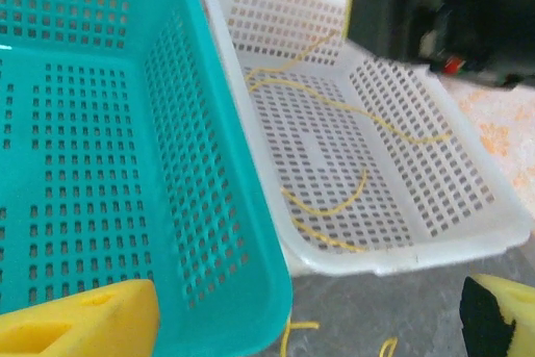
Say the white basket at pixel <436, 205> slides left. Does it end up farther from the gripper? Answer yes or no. no
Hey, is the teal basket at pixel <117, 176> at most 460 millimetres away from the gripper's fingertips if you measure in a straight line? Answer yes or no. yes
